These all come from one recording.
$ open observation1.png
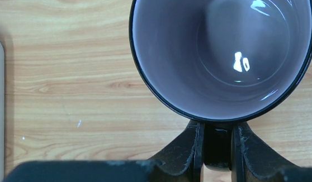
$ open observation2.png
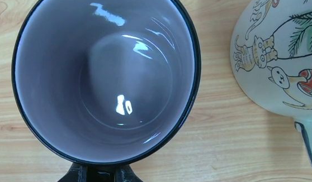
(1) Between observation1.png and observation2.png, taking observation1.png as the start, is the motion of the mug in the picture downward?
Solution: yes
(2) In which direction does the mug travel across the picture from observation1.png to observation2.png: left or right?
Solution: left
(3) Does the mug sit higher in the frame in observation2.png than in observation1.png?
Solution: no
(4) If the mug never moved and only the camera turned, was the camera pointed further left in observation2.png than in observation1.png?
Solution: no
